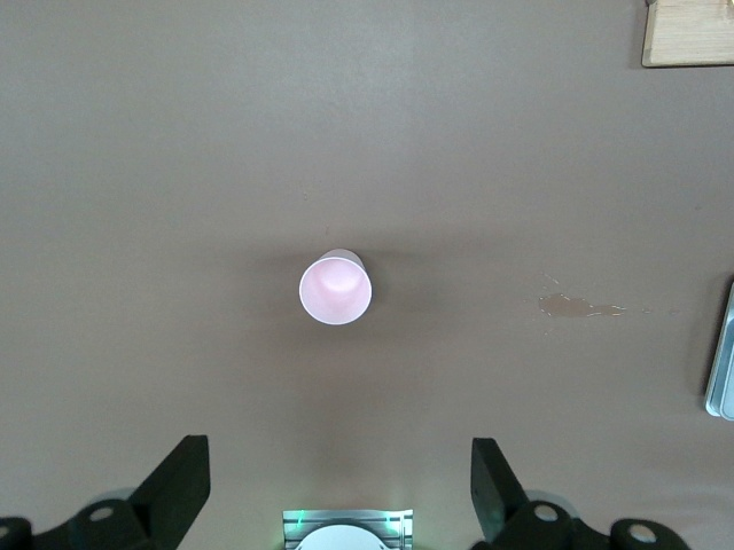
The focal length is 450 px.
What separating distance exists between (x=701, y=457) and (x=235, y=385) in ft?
2.195

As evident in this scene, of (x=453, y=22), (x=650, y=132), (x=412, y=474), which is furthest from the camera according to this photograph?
(x=412, y=474)

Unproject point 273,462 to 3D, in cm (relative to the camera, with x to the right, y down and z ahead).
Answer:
(-13.9, 26.2, 63.6)

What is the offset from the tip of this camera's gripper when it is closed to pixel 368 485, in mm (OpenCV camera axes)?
(8, 239, 484)

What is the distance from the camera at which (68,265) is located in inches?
21.51

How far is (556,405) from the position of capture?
1.996 feet

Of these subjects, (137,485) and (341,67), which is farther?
(137,485)

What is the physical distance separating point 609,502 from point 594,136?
53.0 centimetres

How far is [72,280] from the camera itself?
552 mm

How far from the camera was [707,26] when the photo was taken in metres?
0.466

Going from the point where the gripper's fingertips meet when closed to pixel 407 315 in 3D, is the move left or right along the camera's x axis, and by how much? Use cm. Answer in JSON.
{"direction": "right", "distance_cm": 5.8}

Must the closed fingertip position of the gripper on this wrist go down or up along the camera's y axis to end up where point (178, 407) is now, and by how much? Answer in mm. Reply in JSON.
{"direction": "down", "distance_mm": 113}

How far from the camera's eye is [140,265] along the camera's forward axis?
1.794ft

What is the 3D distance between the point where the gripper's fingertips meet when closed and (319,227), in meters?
0.394

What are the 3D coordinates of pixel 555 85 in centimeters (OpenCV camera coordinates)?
(20.4, -21.5, 48.7)

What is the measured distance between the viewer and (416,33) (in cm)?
47.1

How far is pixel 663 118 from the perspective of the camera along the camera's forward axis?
49.7 centimetres

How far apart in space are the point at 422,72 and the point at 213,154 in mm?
252

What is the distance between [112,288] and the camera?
1.824ft

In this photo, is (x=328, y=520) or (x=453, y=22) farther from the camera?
(x=328, y=520)

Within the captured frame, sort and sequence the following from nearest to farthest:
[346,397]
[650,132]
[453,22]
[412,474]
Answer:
[453,22]
[650,132]
[346,397]
[412,474]

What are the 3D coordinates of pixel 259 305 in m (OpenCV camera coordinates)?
(-0.141, 0.032, 0.564)

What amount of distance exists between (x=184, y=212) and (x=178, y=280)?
0.284 ft

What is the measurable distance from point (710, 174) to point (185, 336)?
672 millimetres

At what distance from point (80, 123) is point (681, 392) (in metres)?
0.830

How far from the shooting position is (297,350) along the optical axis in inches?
22.95

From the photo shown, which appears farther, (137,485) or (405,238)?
(137,485)
